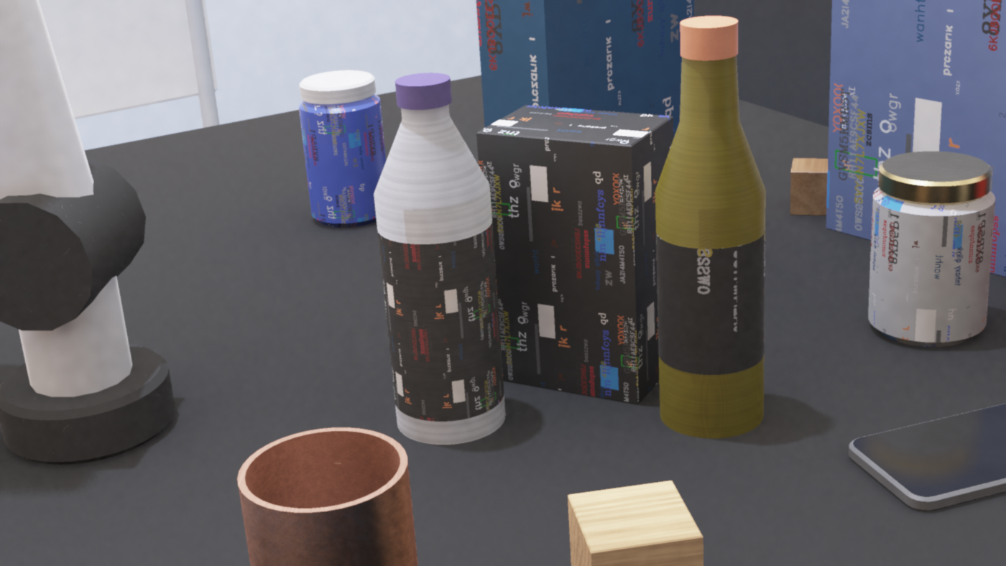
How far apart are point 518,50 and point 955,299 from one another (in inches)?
12.72

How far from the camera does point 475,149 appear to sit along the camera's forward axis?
135.4 centimetres

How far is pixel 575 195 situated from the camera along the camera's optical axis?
0.800 m

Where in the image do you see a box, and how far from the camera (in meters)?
(577, 247), 0.812 meters

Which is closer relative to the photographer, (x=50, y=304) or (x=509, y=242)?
(x=50, y=304)

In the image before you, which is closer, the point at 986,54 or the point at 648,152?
the point at 648,152

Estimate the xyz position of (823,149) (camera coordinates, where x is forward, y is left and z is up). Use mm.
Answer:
(1282, -295, 123)

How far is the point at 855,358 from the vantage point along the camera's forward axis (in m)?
0.873

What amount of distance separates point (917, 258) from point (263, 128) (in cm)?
81.6

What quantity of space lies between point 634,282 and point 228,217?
51.6cm

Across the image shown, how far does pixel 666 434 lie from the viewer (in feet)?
2.611

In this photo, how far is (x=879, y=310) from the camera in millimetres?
891

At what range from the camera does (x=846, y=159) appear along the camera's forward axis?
1.055m

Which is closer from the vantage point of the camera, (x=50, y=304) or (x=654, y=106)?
(x=50, y=304)

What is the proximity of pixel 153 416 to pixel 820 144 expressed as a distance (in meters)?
0.724

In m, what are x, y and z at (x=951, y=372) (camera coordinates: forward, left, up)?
(0.847, -0.273, -0.054)

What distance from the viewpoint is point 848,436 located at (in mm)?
781

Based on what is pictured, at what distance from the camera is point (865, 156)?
40.96 inches
